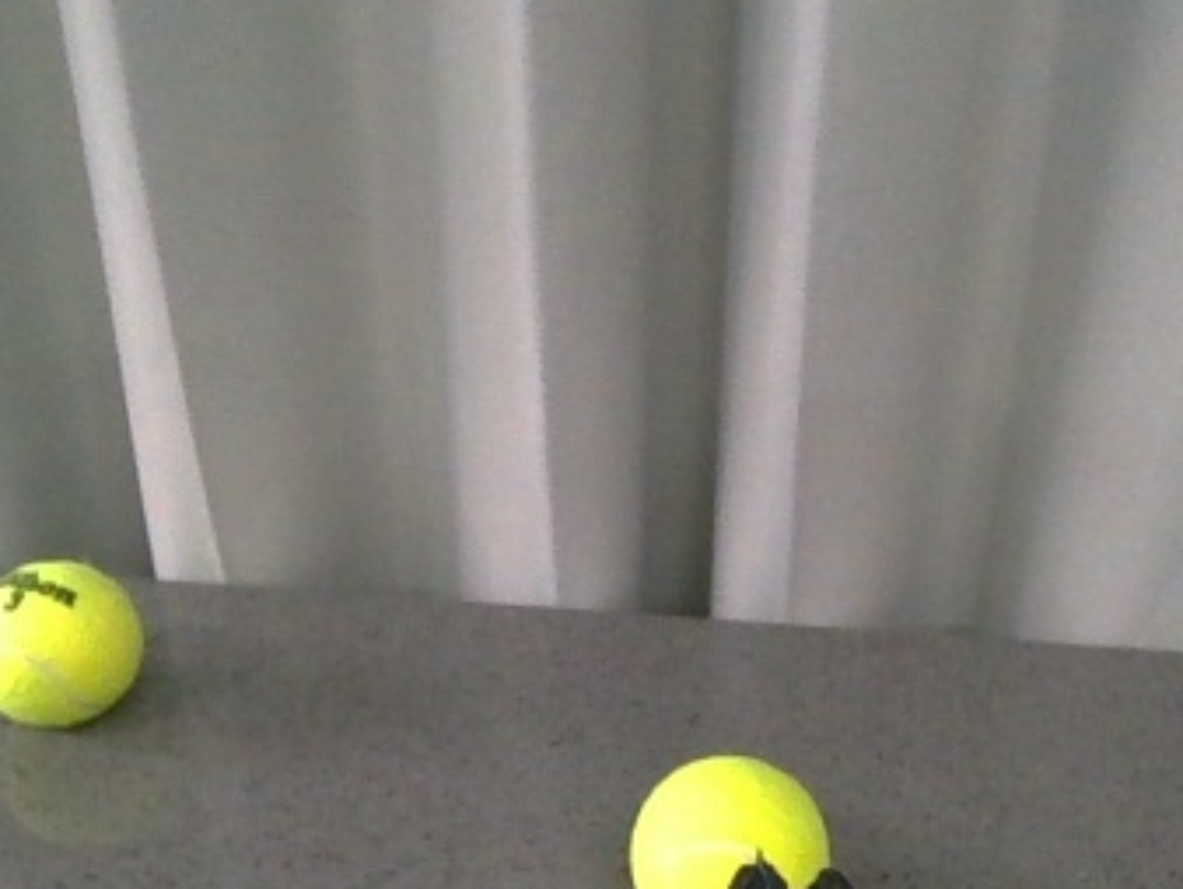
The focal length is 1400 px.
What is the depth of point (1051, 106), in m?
0.577
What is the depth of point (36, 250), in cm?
65.7
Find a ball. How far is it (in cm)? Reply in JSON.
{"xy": [57, 638], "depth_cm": 56.5}
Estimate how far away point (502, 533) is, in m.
0.687
